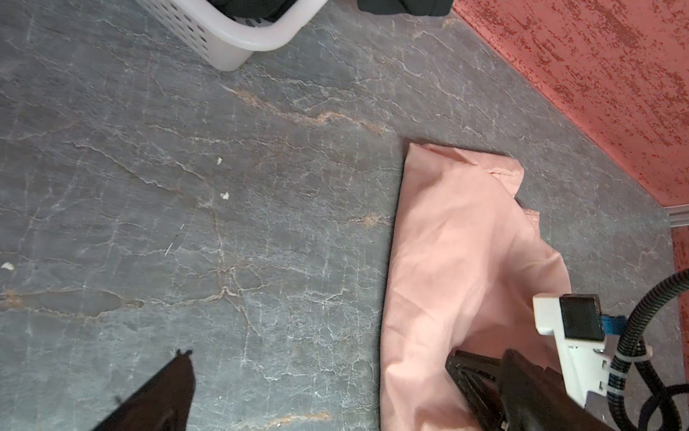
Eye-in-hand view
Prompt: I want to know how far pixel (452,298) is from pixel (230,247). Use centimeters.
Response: ~22.7 cm.

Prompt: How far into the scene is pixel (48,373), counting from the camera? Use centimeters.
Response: ~20.1 cm.

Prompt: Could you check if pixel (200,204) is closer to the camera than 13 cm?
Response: Nope.

